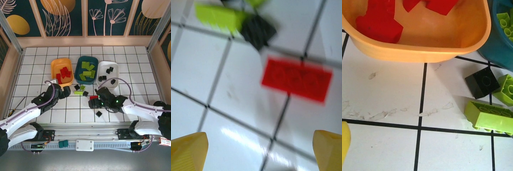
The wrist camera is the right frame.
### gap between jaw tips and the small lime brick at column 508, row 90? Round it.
17 centimetres.

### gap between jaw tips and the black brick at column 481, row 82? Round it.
14 centimetres.

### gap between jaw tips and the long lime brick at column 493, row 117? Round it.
12 centimetres.

